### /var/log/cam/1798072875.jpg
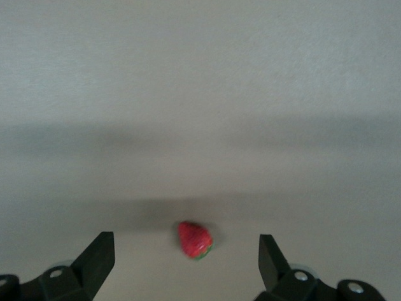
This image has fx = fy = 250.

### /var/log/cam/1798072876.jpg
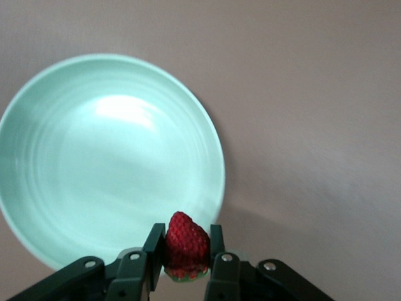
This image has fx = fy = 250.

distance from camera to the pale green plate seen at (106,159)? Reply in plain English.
I'd say 9.1 inches.
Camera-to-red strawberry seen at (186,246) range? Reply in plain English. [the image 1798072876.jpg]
The depth is 5.3 inches.
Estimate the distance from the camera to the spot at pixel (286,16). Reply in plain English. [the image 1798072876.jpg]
I'd estimate 8.7 inches.
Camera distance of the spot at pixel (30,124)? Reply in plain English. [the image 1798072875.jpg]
8.8 inches or so.
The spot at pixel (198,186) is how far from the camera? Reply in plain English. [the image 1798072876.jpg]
Looks like 8.9 inches.
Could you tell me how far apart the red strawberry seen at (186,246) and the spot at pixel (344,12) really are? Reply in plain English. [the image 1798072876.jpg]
Just about 9.5 inches.
